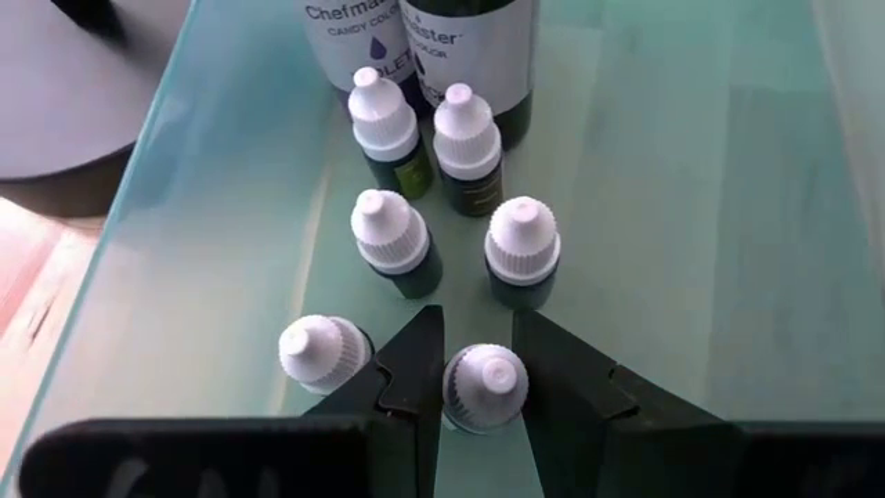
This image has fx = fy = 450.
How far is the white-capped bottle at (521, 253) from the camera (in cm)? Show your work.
Real size ≈ 1.7 cm
Edges: (484, 253), (559, 253)
Apparent size = 559 − 484 = 75 px
Distance = focal length × real size / apparent size = 450 × 1.7 / 75 = 10.2 cm
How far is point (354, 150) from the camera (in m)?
0.162
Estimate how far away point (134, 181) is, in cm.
15.7
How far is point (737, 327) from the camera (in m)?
0.123
